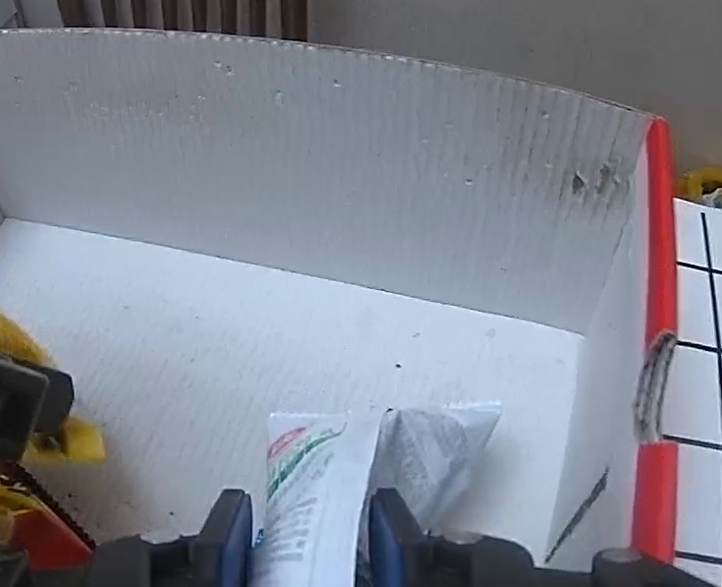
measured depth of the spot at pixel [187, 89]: 246 millimeters
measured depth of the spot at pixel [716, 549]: 224 millimeters
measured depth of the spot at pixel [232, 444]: 250 millimeters
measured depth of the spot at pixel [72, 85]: 253 millimeters
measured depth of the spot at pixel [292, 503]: 125 millimeters
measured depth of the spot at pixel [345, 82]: 229 millimeters
